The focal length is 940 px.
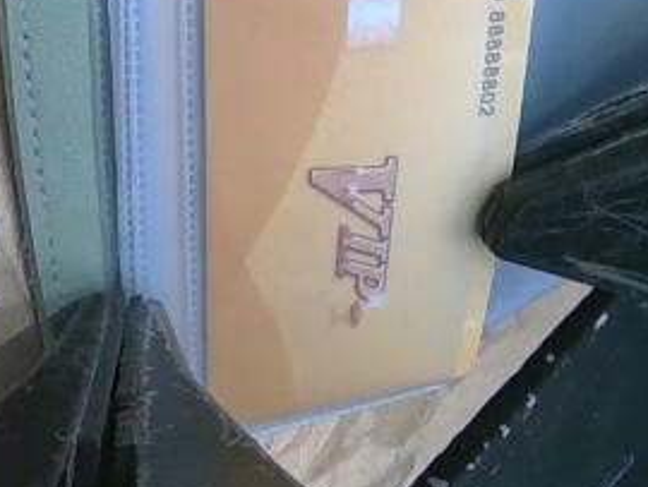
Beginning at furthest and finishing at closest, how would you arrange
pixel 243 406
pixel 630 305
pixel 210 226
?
1. pixel 630 305
2. pixel 243 406
3. pixel 210 226

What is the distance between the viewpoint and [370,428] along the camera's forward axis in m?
0.224

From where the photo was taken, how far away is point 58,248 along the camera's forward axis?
0.137 m

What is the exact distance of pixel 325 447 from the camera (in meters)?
0.211

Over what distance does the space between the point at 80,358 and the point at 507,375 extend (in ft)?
0.595

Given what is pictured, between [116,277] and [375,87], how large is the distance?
5.0 centimetres

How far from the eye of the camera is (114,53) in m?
0.127

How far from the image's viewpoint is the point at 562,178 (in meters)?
0.158

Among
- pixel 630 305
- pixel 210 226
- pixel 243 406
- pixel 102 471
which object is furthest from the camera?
pixel 630 305

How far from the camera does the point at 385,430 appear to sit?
0.229 metres

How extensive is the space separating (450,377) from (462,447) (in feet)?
0.272

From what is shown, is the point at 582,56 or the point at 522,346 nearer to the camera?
the point at 582,56

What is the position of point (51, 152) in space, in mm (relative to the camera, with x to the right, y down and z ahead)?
(-39, -13, 130)

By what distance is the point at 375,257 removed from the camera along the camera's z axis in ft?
0.534

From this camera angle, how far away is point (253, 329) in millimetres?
160

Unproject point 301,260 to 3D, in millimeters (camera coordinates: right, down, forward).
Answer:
(-4, 3, 157)

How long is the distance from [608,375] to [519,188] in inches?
6.73

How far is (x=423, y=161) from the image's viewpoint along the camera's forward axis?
0.514 feet

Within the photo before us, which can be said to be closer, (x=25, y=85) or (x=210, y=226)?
(x=25, y=85)

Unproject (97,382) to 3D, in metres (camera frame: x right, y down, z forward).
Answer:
(-0.025, 0.016, 0.103)

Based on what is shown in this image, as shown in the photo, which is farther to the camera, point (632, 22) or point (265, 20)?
point (632, 22)

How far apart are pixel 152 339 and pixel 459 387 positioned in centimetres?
14.7

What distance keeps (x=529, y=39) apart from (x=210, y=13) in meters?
0.054
